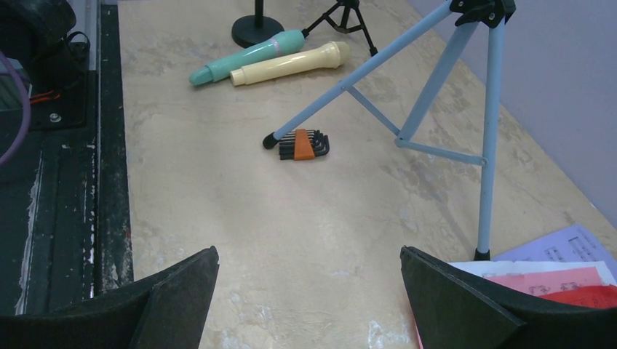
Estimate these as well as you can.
Relative to the camera, is point (522, 111) nearer than point (56, 282)?
Options: No | Yes
No
is point (512, 131) closer than 200 millimetres to the camera
Options: Yes | No
No
Find the depth of point (324, 325).
Options: 769 millimetres | 360 millimetres | 168 millimetres
360 millimetres
Guess how far point (514, 257) is from the lens.
Options: 444 millimetres | 146 millimetres | 773 millimetres | 255 millimetres
444 millimetres
what is distance between point (514, 257) and point (142, 334)
Options: 496 millimetres | 1058 millimetres | 725 millimetres
496 millimetres
Can you estimate how far point (399, 172) is from point (512, 131)?
Options: 281 millimetres | 159 millimetres
281 millimetres
What's the depth of point (399, 172) in this frame?
Options: 1021 millimetres | 505 millimetres
505 millimetres
